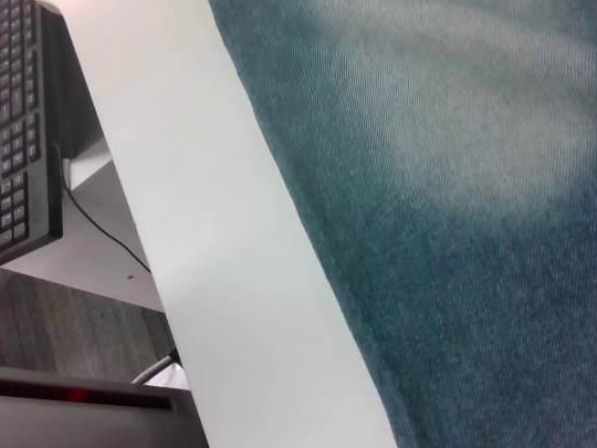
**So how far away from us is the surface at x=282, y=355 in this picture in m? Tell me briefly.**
Roughly 0.264 meters from the viewpoint.

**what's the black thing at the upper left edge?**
a keyboard

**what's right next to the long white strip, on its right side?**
blue denim fabric

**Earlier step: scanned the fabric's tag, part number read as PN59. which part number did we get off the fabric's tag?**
The tag's part number was PN59.

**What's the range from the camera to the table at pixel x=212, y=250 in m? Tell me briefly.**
Looks like 0.298 meters.

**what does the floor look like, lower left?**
dark grey-brown, wood-like

